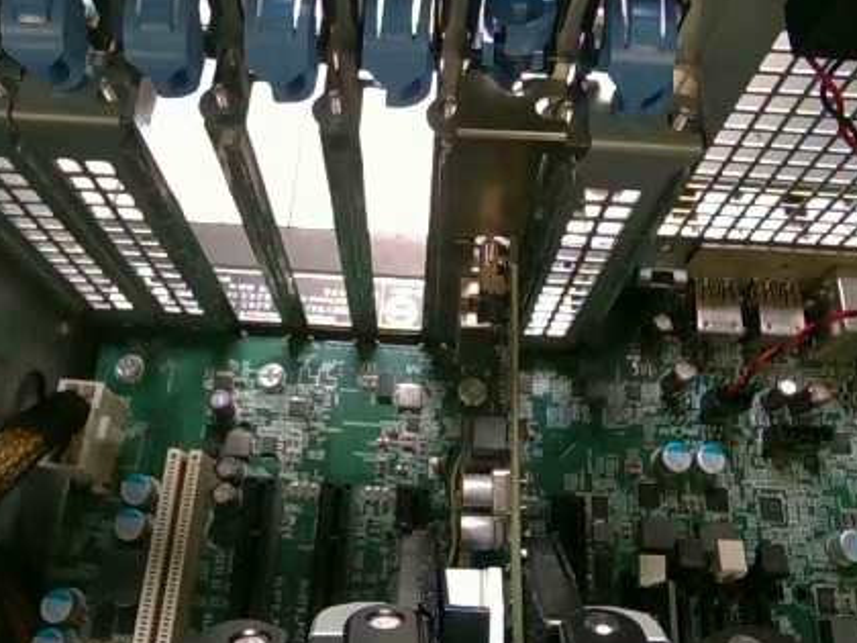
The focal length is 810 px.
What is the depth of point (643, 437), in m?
0.228
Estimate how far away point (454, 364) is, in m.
0.236
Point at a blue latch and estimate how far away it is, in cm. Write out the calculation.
Location: (160, 19)
Edge pixels: (123, 31), (200, 31)
Size in pixels = 200 - 123 = 77 px
True size ≈ 1.3 cm
Depth = focal length × true size / size in pixels = 810 × 1.3 / 77 = 13.7 cm
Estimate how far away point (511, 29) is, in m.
0.138
